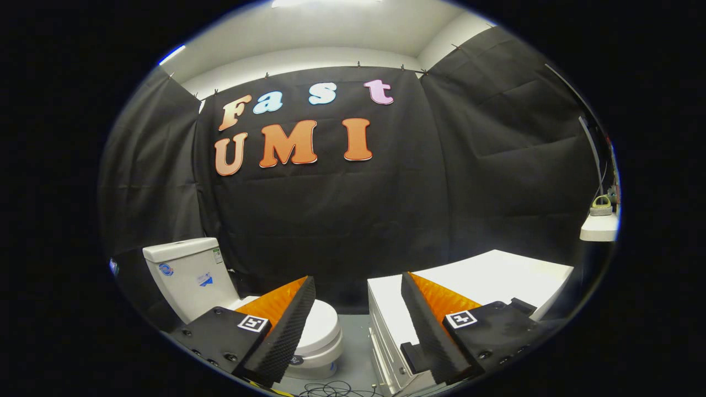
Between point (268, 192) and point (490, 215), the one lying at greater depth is point (268, 192).
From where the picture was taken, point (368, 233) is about 1.203 metres away.
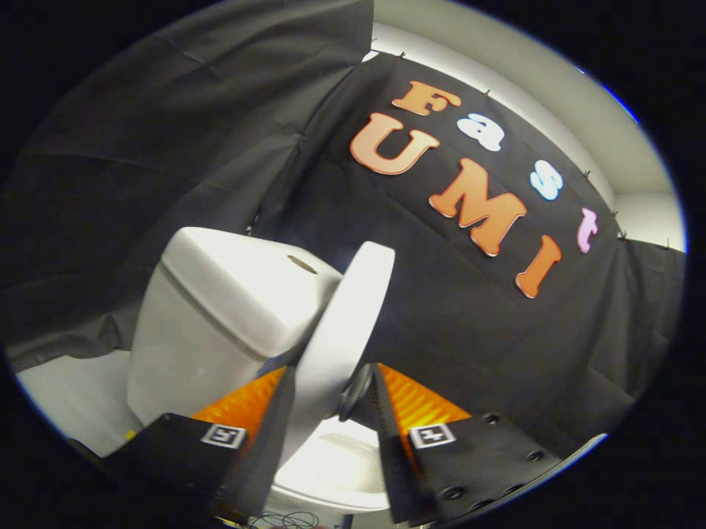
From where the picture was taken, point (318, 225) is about 1.176 metres away.
